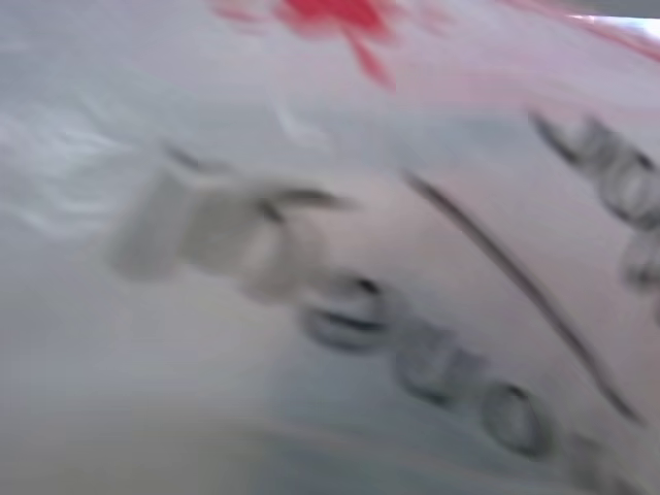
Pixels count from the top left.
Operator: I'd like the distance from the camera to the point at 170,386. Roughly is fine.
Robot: 167 millimeters
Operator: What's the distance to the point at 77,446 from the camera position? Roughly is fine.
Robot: 161 millimeters
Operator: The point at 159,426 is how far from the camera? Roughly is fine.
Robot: 158 millimeters
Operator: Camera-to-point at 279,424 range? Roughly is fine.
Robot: 163 millimeters
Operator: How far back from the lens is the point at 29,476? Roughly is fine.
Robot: 155 millimeters
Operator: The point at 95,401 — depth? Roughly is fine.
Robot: 166 millimeters
